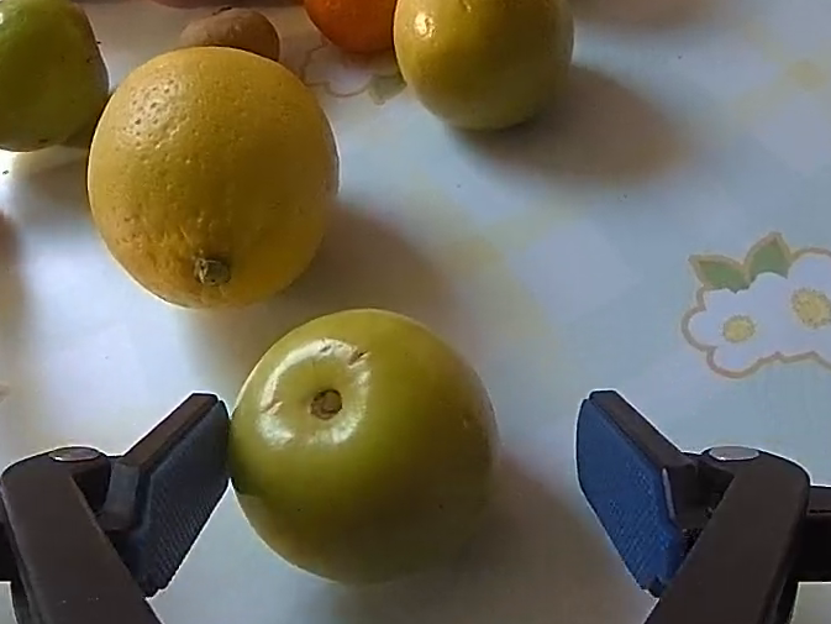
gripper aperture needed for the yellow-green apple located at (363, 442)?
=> Just about 3.8cm.
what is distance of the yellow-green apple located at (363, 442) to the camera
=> It's about 12.2cm away.
